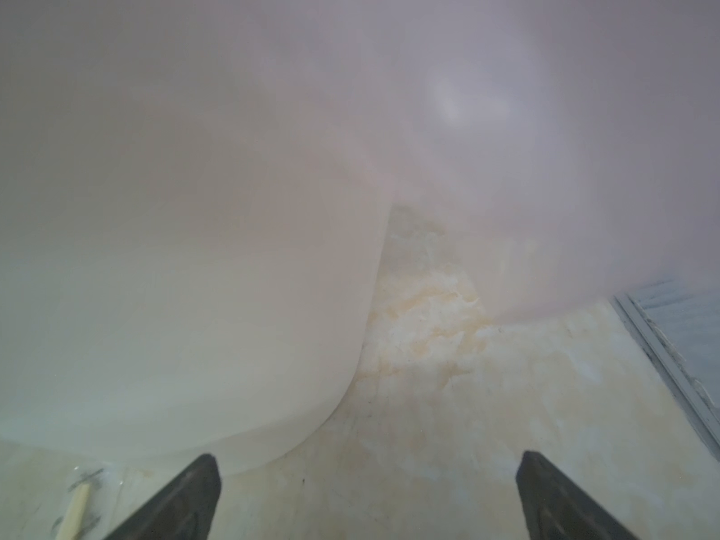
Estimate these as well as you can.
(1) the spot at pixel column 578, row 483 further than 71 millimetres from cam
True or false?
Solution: True
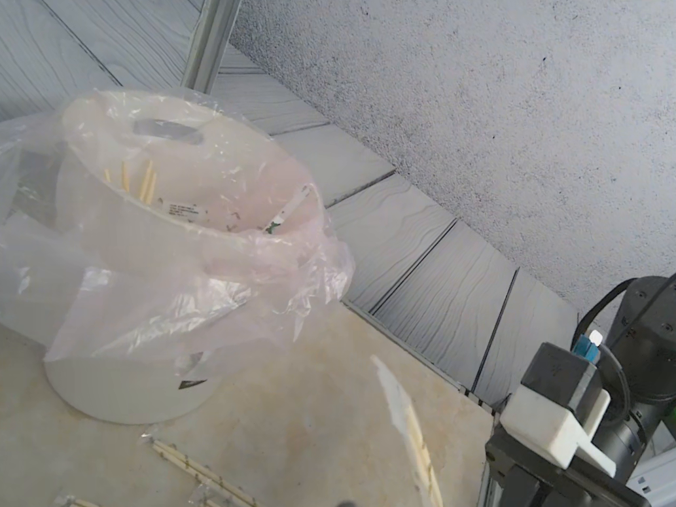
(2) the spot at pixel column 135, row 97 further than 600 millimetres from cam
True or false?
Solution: False
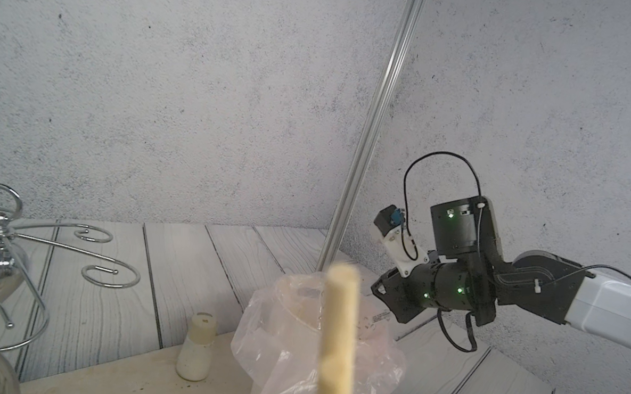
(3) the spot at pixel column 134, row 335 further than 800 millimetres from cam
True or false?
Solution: False
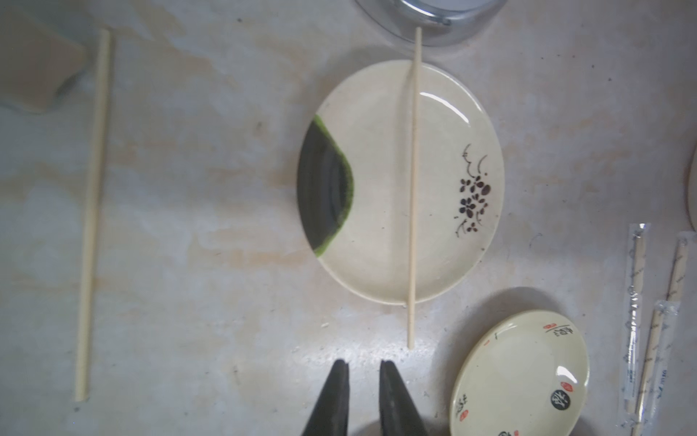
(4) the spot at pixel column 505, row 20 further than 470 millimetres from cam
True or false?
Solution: False
